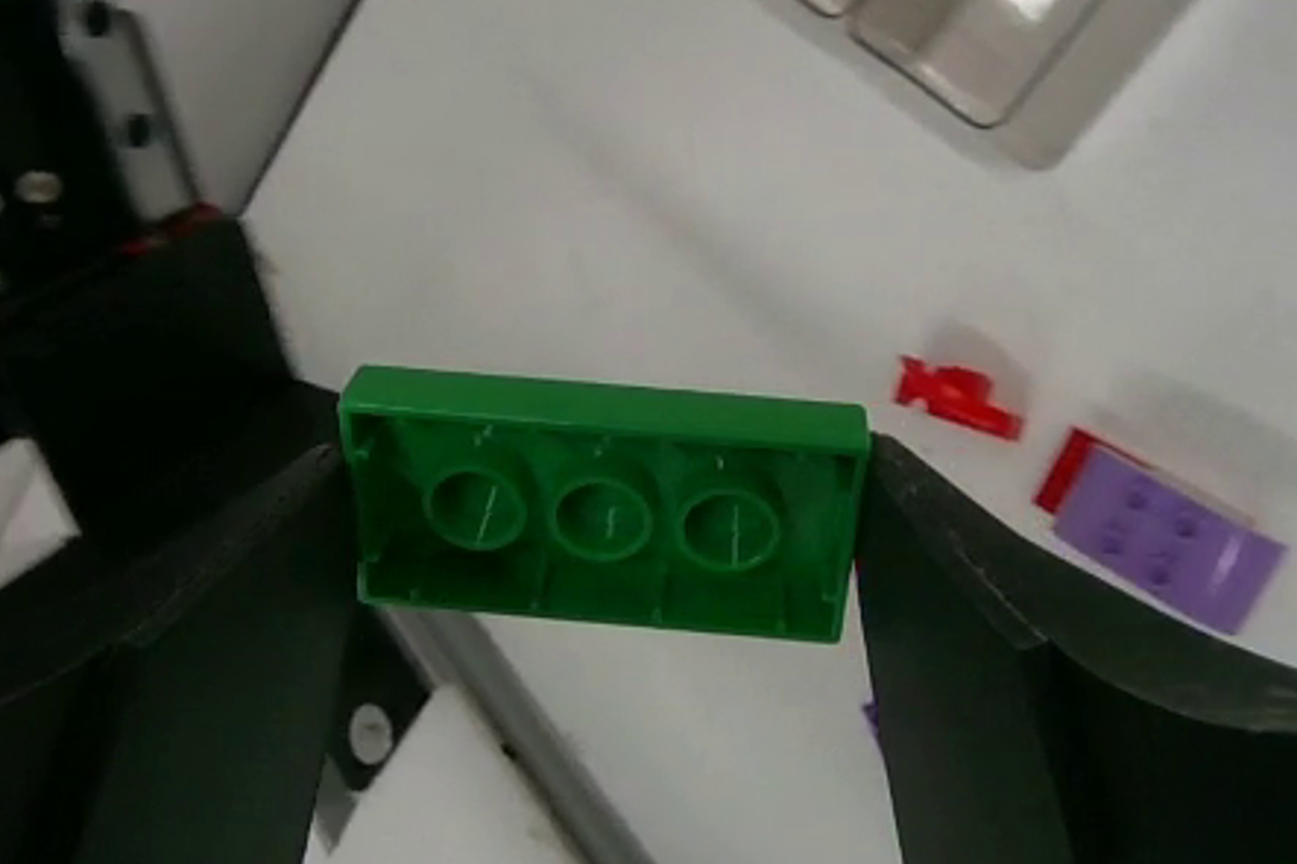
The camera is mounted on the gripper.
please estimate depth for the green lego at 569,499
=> about 14.1 centimetres
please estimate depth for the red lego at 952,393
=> about 42.2 centimetres
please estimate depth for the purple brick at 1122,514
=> about 35.0 centimetres
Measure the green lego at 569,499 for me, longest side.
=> about 6.1 centimetres
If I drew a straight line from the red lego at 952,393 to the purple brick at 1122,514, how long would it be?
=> about 8.5 centimetres
